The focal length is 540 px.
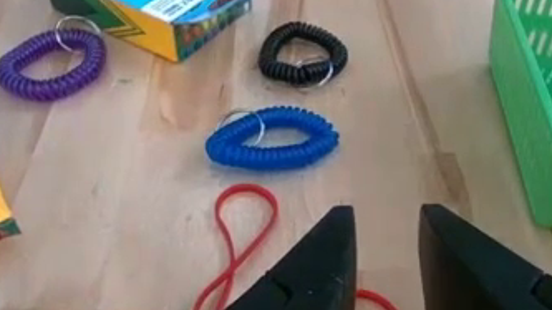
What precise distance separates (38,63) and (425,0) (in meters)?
0.240

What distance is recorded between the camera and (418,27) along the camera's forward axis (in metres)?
0.337

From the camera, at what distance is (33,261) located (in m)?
0.222

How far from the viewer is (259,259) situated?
22.1 centimetres

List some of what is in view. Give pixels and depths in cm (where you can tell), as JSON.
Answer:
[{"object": "red rubber band", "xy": [241, 239]}, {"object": "purple coil", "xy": [52, 60], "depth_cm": 30.6}, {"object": "black coil", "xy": [302, 55], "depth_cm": 31.3}, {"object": "blue coil", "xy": [271, 140], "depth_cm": 26.4}]

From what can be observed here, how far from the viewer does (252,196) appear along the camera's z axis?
0.243 m

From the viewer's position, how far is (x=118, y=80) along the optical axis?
0.296 metres

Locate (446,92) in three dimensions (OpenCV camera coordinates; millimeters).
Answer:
(96, -35, 293)

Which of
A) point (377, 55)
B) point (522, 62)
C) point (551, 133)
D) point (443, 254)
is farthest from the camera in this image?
point (377, 55)

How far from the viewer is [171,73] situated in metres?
0.302

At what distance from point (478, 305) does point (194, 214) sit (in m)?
0.177

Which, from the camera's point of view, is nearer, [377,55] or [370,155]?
[370,155]

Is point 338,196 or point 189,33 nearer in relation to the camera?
point 338,196

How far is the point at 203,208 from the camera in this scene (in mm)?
239

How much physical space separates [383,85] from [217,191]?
0.373 feet

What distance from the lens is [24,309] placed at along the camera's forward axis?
0.208 metres

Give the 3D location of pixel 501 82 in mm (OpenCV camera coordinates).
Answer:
(121, -39, 278)

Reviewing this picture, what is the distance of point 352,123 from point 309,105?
25 mm
